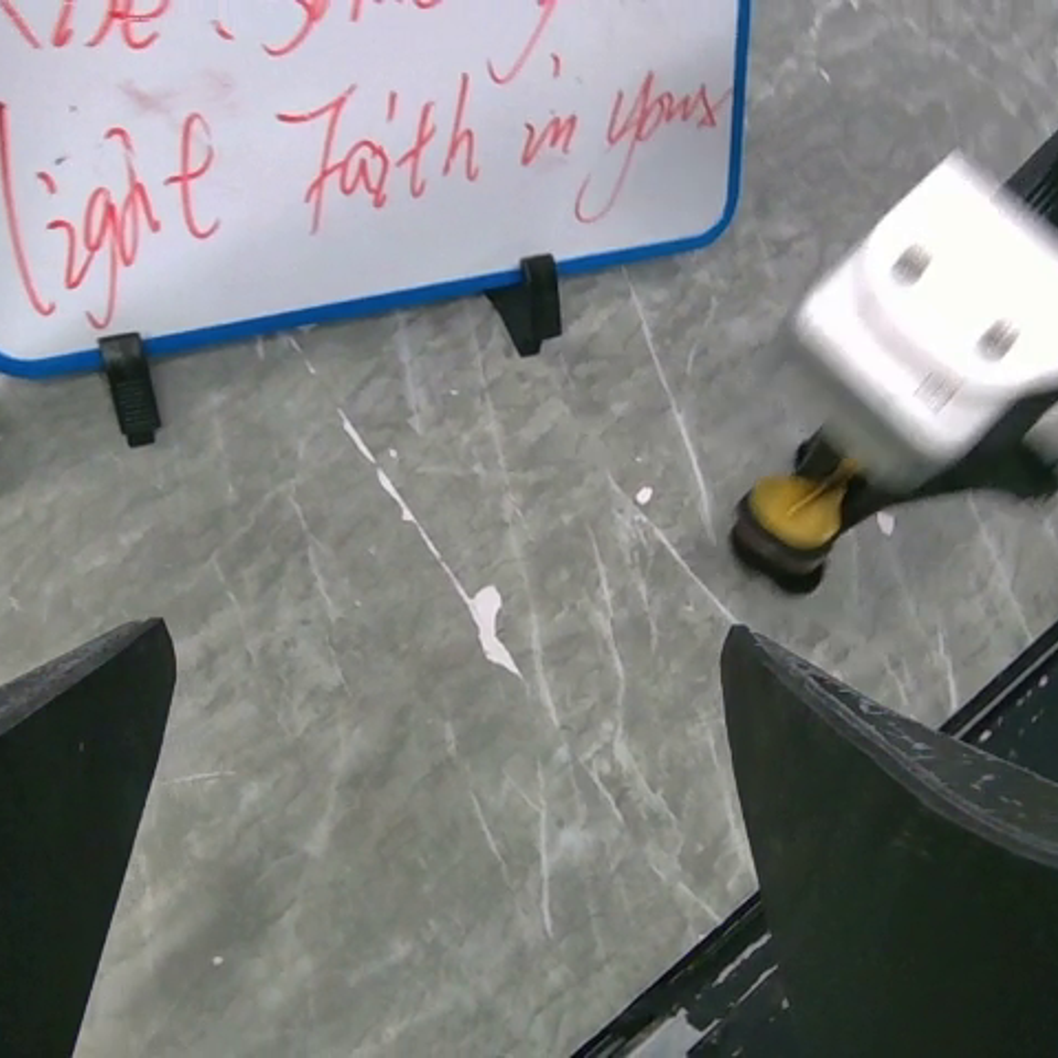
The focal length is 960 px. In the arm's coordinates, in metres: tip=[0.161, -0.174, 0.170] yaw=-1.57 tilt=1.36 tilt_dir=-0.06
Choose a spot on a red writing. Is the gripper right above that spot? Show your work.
Red writing: pixel (360, 170)
Going straight down, the gripper lands at: (320, 820)
Error right in the picture ≈ -0.012 m, after correcting for the viewing angle (in raw pixels, the point is right of the landing spot)
Error up in the picture ≈ 0.202 m
Picture right, in the arm's axes = (cos(yaw), sin(yaw)) = (cos(-1.57), sin(-1.57)) = (0.001, -1.000)
Picture up, in the arm's axes = (-sin(yaw), cos(yaw)) = (1.000, 0.001)
Move = error right · picture right + error up · picture up = -0.012 · (0.001, -1.000) + 0.202 · (1.000, 0.001) = (0.202, 0.012) m
New position = tip + move = (0.161, -0.174) + (0.202, 0.012) = (0.363, -0.162) m
Length of the move = √(0.202² + 0.012²) = 0.202 m
Lined up (within 0.02 m)? 0.202 ≥ 0.02, so no
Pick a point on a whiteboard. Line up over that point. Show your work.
Whiteboard: pixel (210, 170)
Going straight down, the gripper lands at: (320, 820)
Error right in the picture ≈ -0.059 m
Error up in the picture ≈ 0.185 m
Picture right, in the arm's axes = (cos(yaw), sin(yaw)) = (cos(-1.57), sin(-1.57)) = (0.001, -1.000)
Picture up, in the arm's axes = (-sin(yaw), cos(yaw)) = (1.000, 0.001)
Move = error right · picture right + error up · picture up = -0.059 · (0.001, -1.000) + 0.185 · (1.000, 0.001) = (0.185, 0.059) m
New position = tip + move = (0.161, -0.174) + (0.185, 0.059) = (0.346, -0.115) m
Length of the move = √(0.185² + 0.059²) = 0.194 m
Lined up to begin with (within 0.02 m)? 0.194 ≥ 0.02, so no
